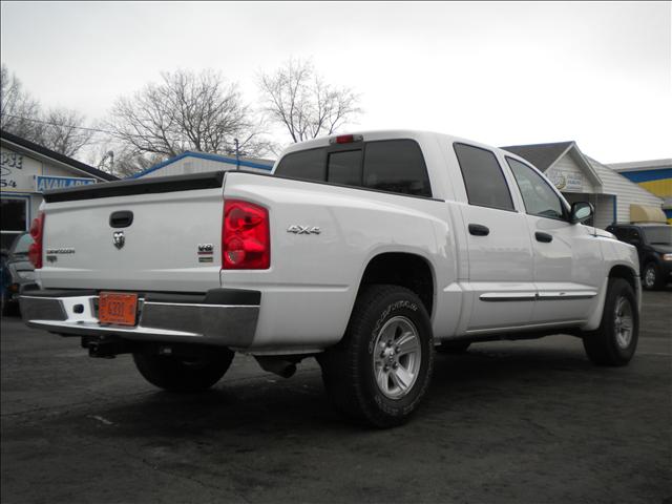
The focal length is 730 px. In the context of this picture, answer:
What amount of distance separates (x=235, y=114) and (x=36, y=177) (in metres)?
25.1

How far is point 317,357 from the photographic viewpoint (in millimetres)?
4367

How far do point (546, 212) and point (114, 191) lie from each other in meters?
3.65

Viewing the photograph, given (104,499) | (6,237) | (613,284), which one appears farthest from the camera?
(6,237)

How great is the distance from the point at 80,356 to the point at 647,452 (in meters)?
5.81

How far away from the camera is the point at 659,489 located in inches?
134

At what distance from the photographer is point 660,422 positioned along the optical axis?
4.63 metres

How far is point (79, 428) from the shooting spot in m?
4.65

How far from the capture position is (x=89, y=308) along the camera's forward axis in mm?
4348

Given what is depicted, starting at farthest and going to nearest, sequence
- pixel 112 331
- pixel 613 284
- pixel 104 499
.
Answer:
pixel 613 284
pixel 112 331
pixel 104 499

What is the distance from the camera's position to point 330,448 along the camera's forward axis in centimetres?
404

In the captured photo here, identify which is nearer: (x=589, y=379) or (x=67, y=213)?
(x=67, y=213)

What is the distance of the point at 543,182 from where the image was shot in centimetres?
648

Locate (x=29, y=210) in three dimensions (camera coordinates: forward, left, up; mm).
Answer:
(20328, 8521, 1155)

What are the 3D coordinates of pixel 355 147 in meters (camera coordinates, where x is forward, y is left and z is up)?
(5.64, -0.15, 0.81)

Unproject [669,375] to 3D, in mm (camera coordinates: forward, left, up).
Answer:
(6402, -2923, -1082)

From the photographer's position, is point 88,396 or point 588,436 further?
point 88,396

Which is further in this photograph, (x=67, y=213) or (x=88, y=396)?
(x=88, y=396)

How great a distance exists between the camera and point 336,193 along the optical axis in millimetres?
4215

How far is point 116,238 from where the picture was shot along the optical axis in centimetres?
428

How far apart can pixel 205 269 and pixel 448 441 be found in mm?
1695

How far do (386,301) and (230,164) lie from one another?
888 inches

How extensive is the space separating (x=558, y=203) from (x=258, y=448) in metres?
3.73
